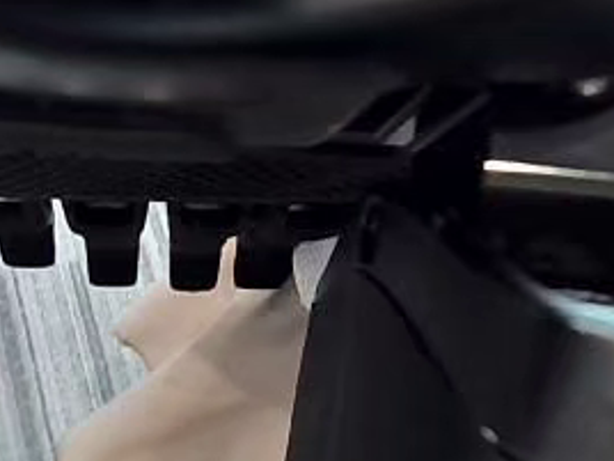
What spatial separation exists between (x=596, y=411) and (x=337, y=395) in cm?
2.6

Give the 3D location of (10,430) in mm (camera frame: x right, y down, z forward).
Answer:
(-239, 162, 509)

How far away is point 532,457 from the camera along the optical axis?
4.4cm

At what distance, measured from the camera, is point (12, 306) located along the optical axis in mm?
548

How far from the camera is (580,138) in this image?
57mm

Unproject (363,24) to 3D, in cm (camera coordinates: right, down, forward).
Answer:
(0.4, -1.4, 5.1)

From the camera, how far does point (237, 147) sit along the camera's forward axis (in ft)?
0.194

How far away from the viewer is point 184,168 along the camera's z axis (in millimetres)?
66

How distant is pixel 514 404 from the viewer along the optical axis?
0.045m

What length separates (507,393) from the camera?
45mm

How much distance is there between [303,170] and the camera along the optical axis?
6.5 centimetres

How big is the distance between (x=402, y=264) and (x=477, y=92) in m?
0.014

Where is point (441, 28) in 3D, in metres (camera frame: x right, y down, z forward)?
(0.009, -0.014, 0.052)

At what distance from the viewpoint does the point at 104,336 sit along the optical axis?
566 millimetres

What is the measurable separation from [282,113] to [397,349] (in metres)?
0.021

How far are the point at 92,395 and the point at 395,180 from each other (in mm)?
530

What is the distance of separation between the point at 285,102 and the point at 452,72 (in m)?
0.012
